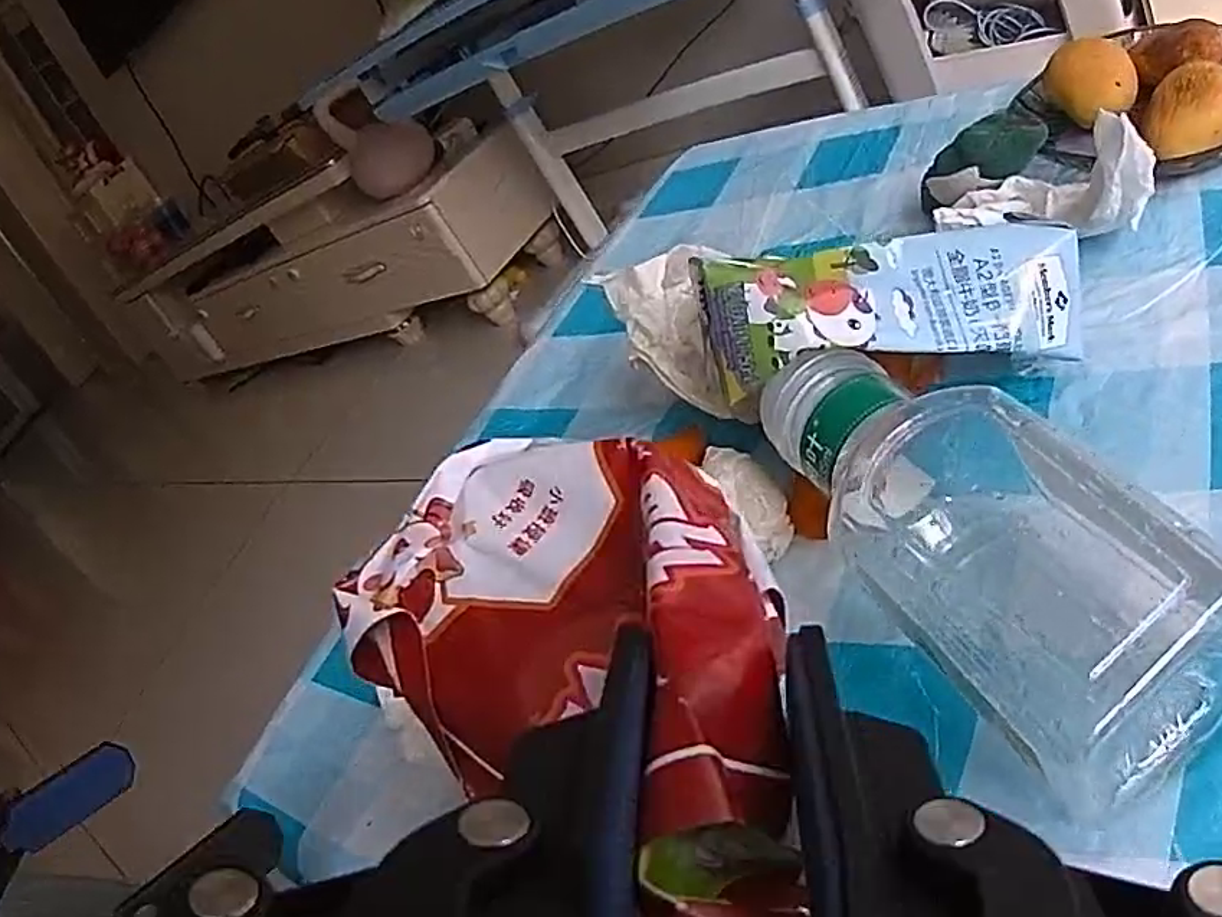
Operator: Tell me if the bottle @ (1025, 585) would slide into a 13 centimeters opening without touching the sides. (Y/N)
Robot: Y.
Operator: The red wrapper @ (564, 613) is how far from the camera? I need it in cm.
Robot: 13.4 centimeters.
